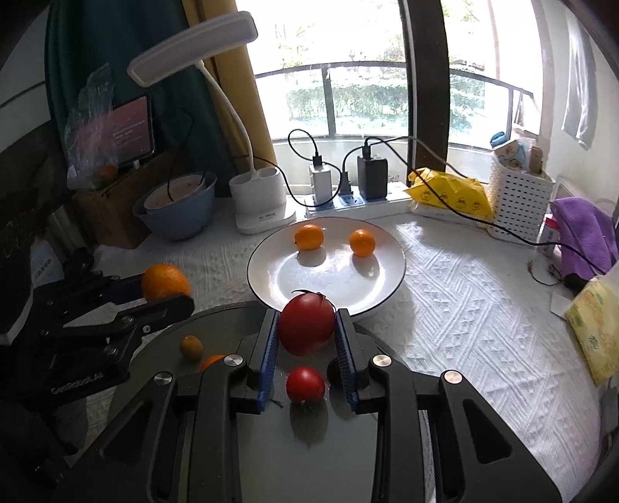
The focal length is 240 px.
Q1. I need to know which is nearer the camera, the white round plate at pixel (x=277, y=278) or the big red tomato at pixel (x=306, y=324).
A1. It looks like the big red tomato is nearer.

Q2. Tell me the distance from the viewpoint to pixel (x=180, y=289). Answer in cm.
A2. Estimated at 14.3 cm.

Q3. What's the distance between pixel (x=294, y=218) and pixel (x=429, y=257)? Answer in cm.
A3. Around 22.0 cm, point to point.

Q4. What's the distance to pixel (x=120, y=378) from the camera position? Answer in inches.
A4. Its depth is about 3.0 in.

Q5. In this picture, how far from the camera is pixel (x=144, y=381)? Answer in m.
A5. 0.183 m, roughly.

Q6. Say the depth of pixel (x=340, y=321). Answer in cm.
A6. 10.7 cm or so.

